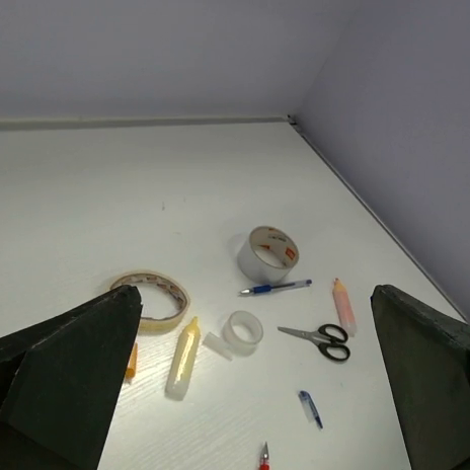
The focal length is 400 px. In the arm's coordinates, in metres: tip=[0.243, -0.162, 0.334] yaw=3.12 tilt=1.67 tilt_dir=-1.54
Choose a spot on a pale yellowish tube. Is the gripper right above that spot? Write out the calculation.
Pale yellowish tube: pixel (180, 372)
Spot straight below the gripper: below the image
Gap right in the image ≈ 0.037 m
Gap up in the image ≈ 0.127 m
Image right, in the arm's axes = (cos(yaw), sin(yaw)) = (cos(3.12), sin(3.12)) = (-1.000, 0.022)
Image up, in the arm's axes = (-sin(yaw), cos(yaw)) = (-0.022, -1.000)
Move = gap right × image right + gap up × image up = 0.037 × (-1.000, 0.022) + 0.127 × (-0.022, -1.000) = (-0.040, -0.126) m
Target = tip + move = (0.243, -0.162) + (-0.040, -0.126) = (0.203, -0.288) m
Length of the move = √((-0.040)² + (-0.126)²) = 0.132 m
Lined up (within 0.02 m)? 0.132 ≥ 0.02, so no
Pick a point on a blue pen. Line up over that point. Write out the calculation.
Blue pen: pixel (261, 289)
Spot straight below the gripper: below the image
Gap right in the image ≈ 0.135 m
Gap up in the image ≈ 0.281 m
Image right, in the arm's axes = (cos(yaw), sin(yaw)) = (cos(3.12), sin(3.12)) = (-1.000, 0.022)
Image up, in the arm's axes = (-sin(yaw), cos(yaw)) = (-0.022, -1.000)
Move = gap right × image right + gap up × image up = 0.135 × (-1.000, 0.022) + 0.281 × (-0.022, -1.000) = (-0.141, -0.278) m
Target = tip + move = (0.243, -0.162) + (-0.141, -0.278) = (0.102, -0.440) m
Length of the move = √((-0.141)² + (-0.278)²) = 0.312 m
Lined up before the move (within 0.02 m)? 0.312 ≥ 0.02, so no
